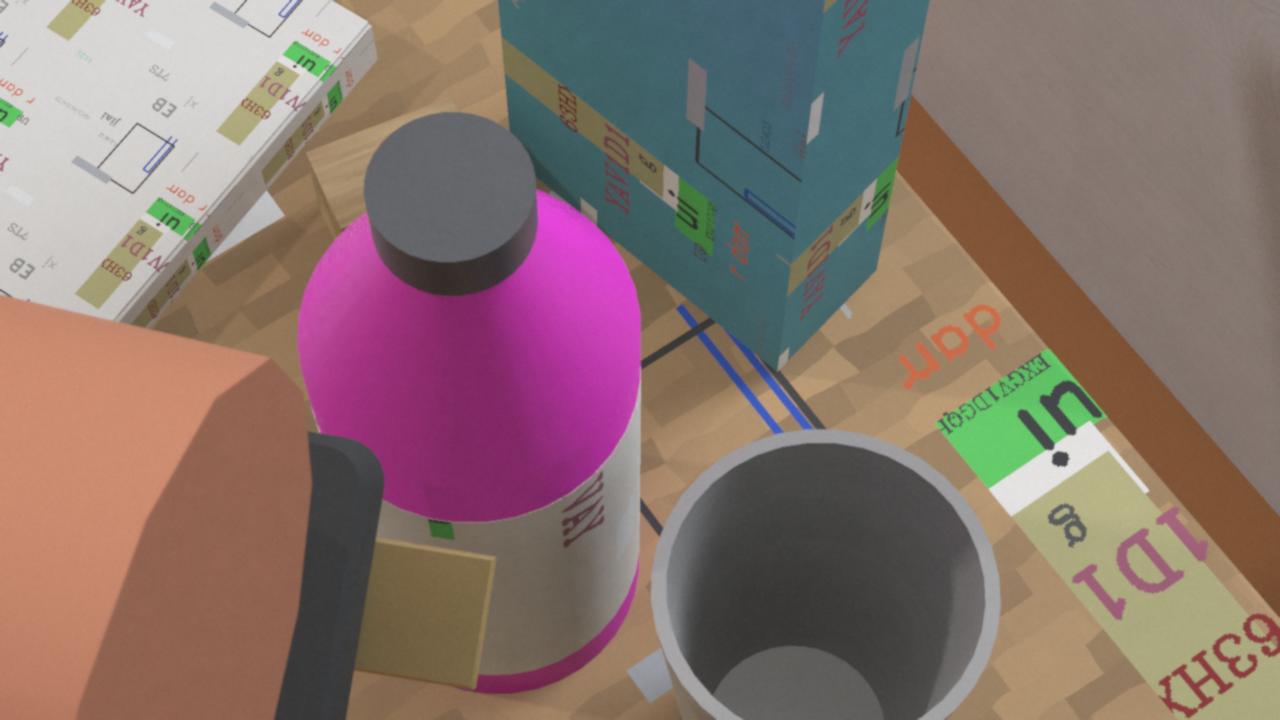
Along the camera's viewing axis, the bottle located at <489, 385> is 0.446 meters out.
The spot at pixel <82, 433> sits 0.211 meters from the camera.
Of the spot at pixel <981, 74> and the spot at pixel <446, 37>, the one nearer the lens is the spot at pixel <446, 37>.
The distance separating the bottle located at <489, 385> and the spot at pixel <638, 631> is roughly 0.152 meters.
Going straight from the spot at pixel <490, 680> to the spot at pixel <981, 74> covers 0.856 meters.
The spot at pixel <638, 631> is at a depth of 0.582 meters.
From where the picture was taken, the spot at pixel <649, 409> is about 0.607 meters away.
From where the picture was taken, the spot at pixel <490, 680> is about 0.566 meters away.
